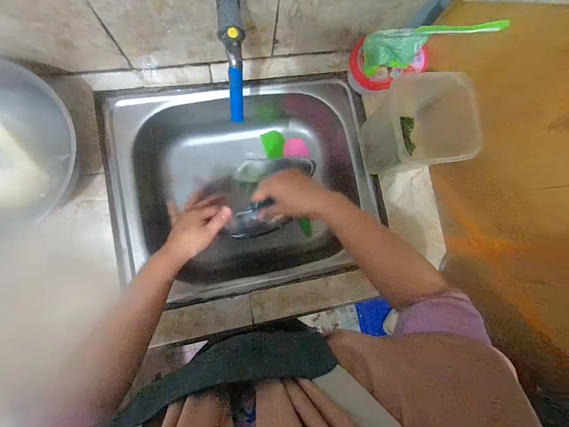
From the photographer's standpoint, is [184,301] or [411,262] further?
[184,301]

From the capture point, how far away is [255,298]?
0.489m

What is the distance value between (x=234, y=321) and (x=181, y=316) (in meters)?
0.089

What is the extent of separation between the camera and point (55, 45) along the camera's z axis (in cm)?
40.8

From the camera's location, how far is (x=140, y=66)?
1.571ft

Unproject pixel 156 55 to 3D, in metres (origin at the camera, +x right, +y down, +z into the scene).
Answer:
(-0.217, -0.267, 0.457)

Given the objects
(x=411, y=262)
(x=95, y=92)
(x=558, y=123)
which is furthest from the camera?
(x=95, y=92)

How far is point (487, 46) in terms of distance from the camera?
468 millimetres

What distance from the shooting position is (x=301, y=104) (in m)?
0.620

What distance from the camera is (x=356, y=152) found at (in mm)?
556

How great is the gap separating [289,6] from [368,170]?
311 millimetres

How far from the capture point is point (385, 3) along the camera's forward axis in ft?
1.436

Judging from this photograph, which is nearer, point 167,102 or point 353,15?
point 353,15

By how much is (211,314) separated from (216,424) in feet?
0.874

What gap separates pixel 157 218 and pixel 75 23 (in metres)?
0.344

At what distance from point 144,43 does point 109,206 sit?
0.895 feet

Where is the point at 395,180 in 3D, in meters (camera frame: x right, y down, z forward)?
(0.224, -0.067, 0.544)

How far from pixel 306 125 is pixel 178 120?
0.287 m

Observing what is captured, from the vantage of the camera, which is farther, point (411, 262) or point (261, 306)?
point (261, 306)

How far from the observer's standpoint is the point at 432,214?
1.773 ft

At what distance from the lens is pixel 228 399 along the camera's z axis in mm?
239

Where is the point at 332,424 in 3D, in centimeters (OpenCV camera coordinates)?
(3.7, 16.2, 20.7)

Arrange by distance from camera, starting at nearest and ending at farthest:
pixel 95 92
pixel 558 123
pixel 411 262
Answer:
pixel 411 262, pixel 558 123, pixel 95 92
